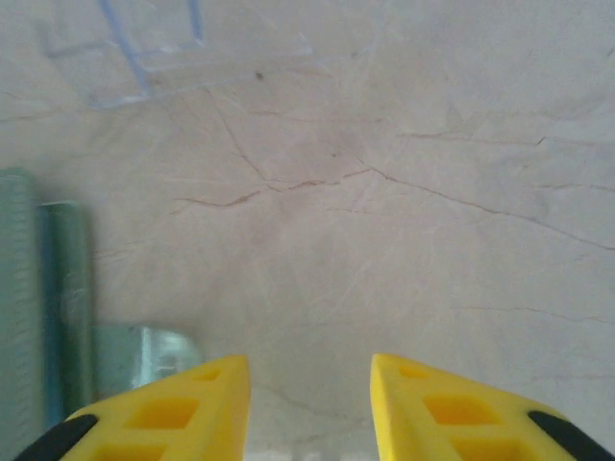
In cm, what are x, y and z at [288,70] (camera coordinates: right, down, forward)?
(-0.5, -5.8, 13.4)

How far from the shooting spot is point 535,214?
5.11 inches

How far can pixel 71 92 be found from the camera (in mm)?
134

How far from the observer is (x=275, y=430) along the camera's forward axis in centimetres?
12.4

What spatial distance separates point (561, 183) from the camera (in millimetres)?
131

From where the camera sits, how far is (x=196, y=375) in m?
0.079

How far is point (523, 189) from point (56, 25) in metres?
0.177

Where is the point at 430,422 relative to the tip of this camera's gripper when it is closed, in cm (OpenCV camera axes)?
(1.9, -0.4, -3.2)

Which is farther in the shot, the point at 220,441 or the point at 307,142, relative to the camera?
the point at 307,142

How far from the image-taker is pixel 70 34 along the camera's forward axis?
135mm

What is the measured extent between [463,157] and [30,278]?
0.144m

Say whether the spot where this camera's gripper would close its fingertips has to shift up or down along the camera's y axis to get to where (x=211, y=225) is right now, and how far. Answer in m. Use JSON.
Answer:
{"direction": "up", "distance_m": 0.037}

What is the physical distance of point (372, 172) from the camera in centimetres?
13.1

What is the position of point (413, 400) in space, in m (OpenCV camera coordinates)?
(0.020, 0.030, 0.068)

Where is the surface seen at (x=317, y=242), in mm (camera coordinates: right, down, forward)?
(5, 4, 129)

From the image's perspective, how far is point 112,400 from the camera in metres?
0.069

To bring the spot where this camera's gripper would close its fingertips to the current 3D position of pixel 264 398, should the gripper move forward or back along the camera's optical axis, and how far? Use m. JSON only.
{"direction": "forward", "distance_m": 0.032}

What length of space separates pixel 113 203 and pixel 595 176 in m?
0.168

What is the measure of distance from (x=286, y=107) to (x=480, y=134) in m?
0.069

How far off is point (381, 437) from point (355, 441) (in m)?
0.047

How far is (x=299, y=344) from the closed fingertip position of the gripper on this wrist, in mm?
34

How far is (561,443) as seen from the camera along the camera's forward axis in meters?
0.055

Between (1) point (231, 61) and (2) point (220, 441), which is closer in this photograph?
(2) point (220, 441)

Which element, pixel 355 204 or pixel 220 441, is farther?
pixel 355 204

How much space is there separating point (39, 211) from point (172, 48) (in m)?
0.072
